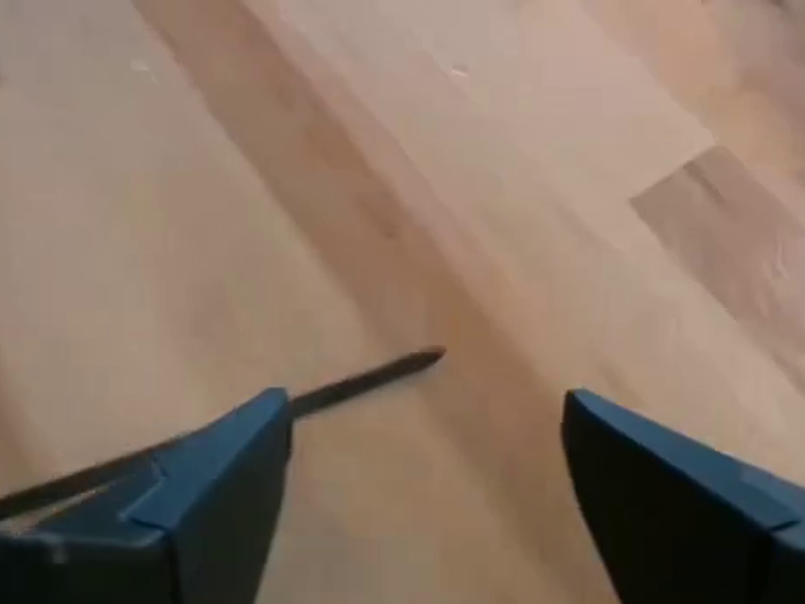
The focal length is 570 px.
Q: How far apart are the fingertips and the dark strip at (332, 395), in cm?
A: 3.6
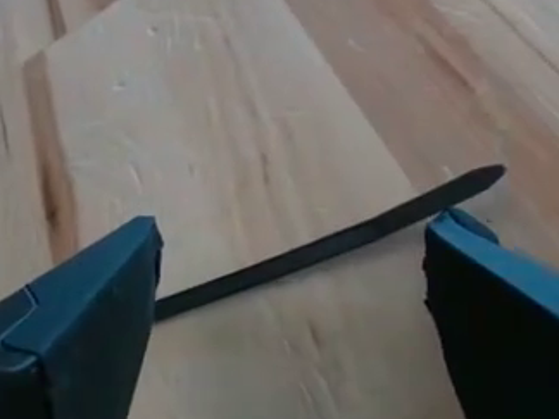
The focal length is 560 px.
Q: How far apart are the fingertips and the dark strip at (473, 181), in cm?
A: 3.9
